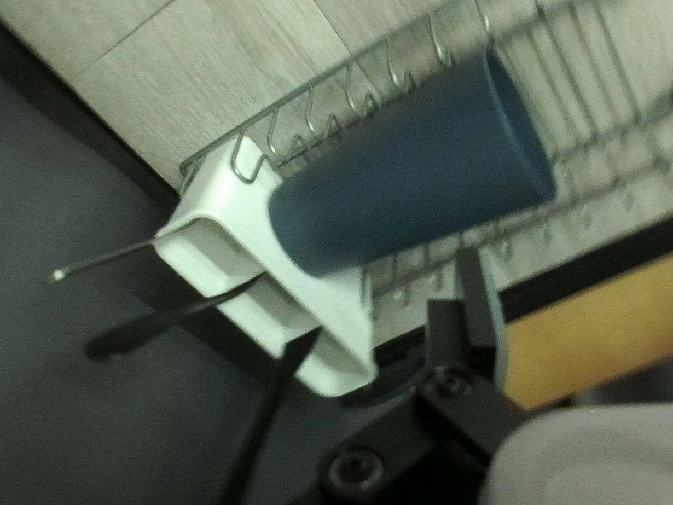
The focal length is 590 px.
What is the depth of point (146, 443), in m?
0.339
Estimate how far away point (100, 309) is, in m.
0.362
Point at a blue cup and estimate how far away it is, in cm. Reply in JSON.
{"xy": [439, 168], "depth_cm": 28.8}
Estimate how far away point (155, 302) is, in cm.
39.6
